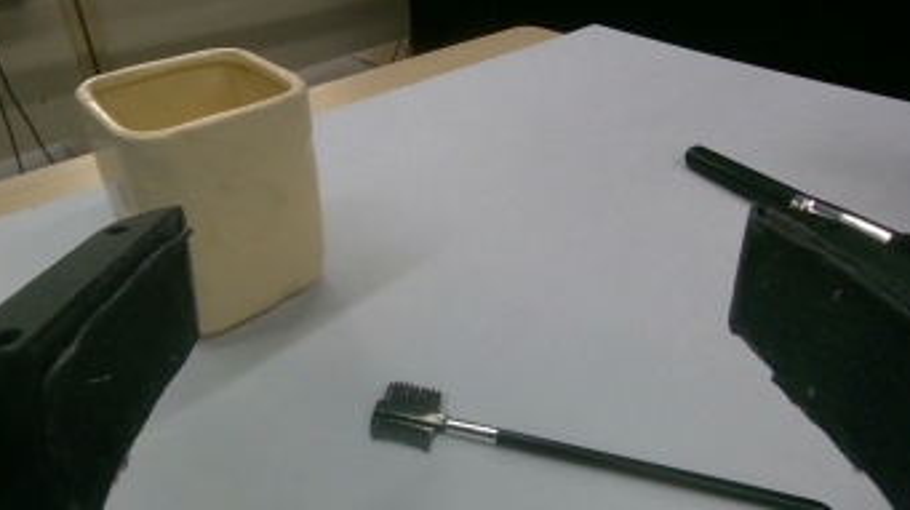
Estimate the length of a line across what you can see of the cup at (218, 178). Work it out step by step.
Physical span ≈ 13.1 cm
Endpoints: (179, 55), (261, 312)
Apparent span = √((261 − 179)² + (312 − 55)²) = 270 px
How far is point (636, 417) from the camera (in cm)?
23.3
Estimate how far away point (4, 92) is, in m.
1.223
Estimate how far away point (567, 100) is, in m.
0.502
